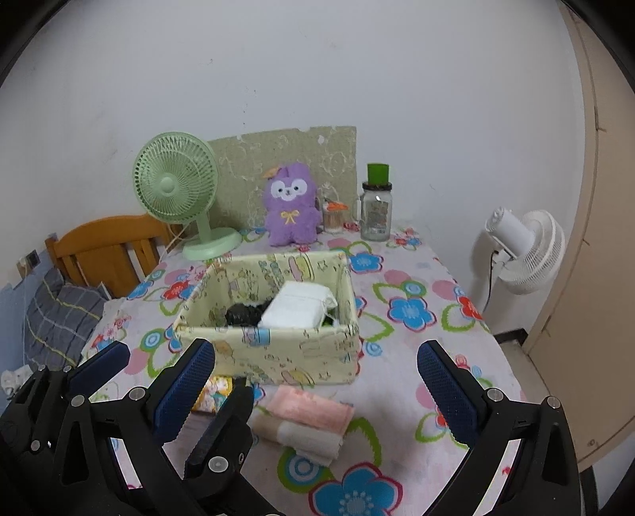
> Tell me: the pale yellow cartoon-print box at column 322, row 355 or the white fan at column 521, row 257, which is nearer the camera? Answer in JSON.
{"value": "pale yellow cartoon-print box"}
> Not the length, the width: how wide is the purple plush toy at column 294, row 217, in inches? Answer in JSON.
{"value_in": 5.0}
> how far away is the purple plush toy at column 294, row 217 from the camera in this shot
I need it in inches. Answer in JSON.
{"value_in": 22.1}
